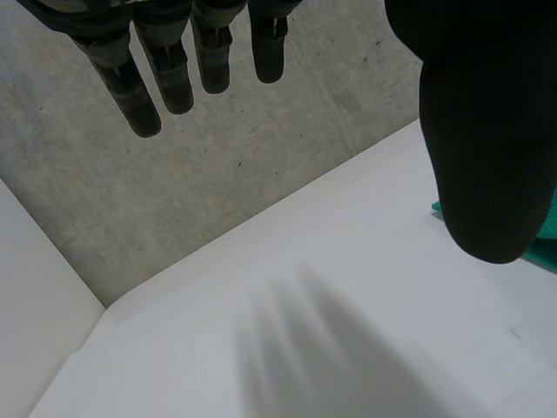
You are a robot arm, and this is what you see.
### How far does the surface at (207, 243) lie from the point of view of this shot? Tell me briefly.
0.663 m.

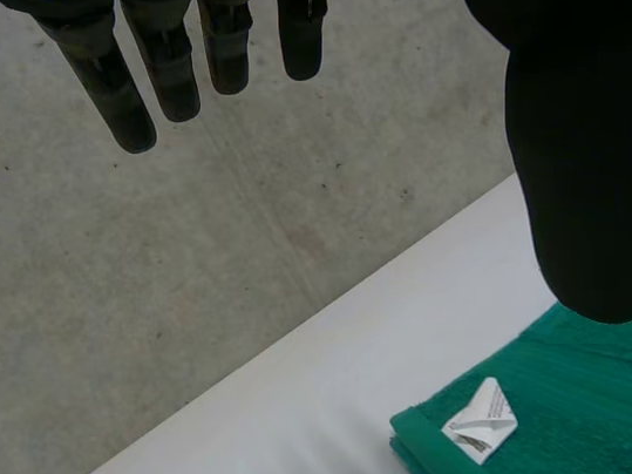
### How far does the surface at (406, 65) lie from the point of view of this shot? Tell me briefly.
0.741 m.

